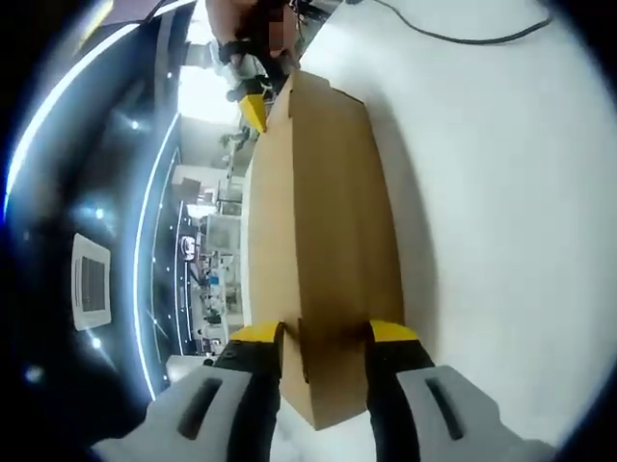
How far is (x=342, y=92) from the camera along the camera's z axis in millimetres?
184

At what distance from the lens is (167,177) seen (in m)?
4.44

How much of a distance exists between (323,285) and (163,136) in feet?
20.01

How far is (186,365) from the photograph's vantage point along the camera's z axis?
12.012 ft

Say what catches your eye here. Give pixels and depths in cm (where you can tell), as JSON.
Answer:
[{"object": "white desk", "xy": [501, 192]}, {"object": "brown shoe box", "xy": [323, 241], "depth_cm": 12.1}]

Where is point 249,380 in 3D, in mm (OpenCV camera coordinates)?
(-26, 53, 57)

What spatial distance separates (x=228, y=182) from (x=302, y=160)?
3774mm

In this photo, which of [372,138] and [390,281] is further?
[372,138]

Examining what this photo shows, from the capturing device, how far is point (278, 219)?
13.8 cm

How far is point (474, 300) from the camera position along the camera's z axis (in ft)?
0.32

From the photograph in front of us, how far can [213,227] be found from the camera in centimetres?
216.0

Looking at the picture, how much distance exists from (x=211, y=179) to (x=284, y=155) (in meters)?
6.71

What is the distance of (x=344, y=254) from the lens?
12.7 cm

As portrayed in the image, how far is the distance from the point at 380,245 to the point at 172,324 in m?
6.72

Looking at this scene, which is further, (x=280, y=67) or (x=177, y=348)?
(x=177, y=348)

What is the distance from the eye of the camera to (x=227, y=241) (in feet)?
7.28

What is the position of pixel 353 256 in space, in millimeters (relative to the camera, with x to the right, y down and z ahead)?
(22, 13, 131)

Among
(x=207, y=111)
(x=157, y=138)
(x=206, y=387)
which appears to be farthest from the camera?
(x=207, y=111)
